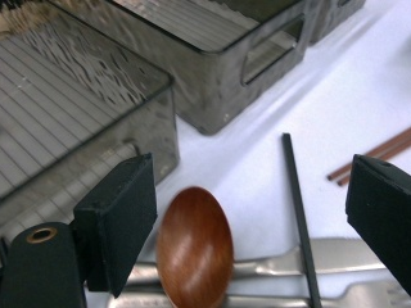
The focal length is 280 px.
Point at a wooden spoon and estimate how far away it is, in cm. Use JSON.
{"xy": [193, 246], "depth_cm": 15.7}
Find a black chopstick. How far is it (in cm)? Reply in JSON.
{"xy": [299, 205], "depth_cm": 19.1}
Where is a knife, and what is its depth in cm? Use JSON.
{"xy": [313, 253], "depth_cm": 17.0}
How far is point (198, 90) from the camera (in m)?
0.189
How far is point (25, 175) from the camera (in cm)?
19.1
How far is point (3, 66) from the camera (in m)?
0.254
